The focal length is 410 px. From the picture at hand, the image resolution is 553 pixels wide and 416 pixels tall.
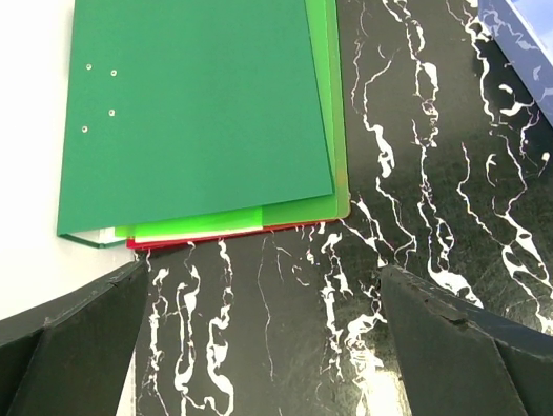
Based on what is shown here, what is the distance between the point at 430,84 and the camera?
1.237 ft

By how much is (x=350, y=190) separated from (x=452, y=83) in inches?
5.12

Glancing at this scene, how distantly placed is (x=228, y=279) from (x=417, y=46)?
0.944 feet

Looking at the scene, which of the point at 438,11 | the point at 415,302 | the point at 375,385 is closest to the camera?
the point at 415,302

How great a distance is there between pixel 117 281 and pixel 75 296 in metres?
0.017

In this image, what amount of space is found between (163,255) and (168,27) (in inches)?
10.24

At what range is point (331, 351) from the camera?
0.345 metres

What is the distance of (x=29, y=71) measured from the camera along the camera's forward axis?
0.434 metres

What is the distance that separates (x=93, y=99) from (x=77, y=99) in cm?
2.0

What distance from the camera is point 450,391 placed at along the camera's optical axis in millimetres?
94

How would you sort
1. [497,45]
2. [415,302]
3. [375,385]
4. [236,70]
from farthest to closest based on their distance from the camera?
[236,70] → [497,45] → [375,385] → [415,302]

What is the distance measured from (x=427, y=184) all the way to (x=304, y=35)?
20.8cm

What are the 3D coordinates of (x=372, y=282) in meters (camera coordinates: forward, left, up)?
(0.348, -0.082, -0.064)

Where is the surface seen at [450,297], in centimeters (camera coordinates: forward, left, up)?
(10.9, -4.6, -2.4)

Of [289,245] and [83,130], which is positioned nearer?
[289,245]

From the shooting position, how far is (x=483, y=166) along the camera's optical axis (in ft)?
1.111

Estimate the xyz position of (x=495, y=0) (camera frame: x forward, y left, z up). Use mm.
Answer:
(317, -168, 158)

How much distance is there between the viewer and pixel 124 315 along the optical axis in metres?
0.124

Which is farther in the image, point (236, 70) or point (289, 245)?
point (236, 70)

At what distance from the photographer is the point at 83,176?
42.8 centimetres

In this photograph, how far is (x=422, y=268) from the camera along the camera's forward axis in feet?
1.101

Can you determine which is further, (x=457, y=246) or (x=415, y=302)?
(x=457, y=246)

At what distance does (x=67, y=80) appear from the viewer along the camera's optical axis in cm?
48.3
